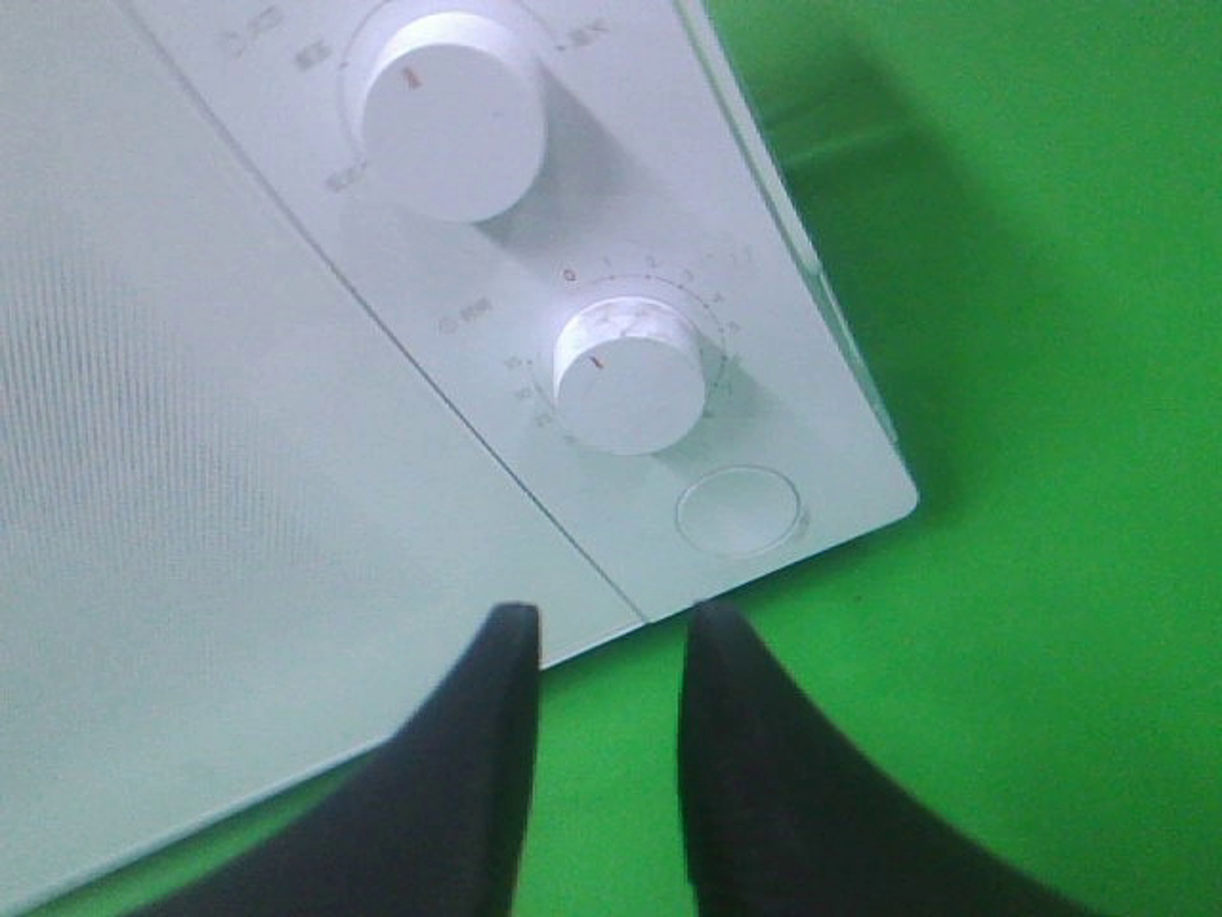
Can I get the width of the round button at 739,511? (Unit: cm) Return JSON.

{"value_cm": 3.4}

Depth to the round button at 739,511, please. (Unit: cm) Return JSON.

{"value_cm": 26.0}

